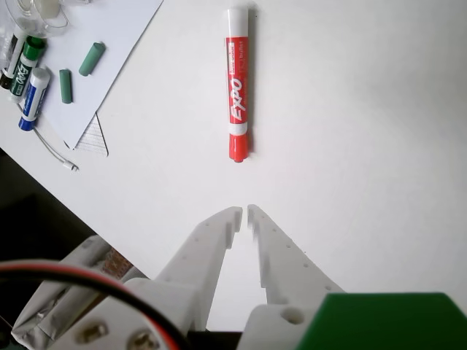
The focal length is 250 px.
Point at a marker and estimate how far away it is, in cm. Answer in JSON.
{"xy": [237, 14], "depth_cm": 16.5}
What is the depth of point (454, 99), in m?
0.15
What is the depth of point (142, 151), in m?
0.28
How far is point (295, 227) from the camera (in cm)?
25.2
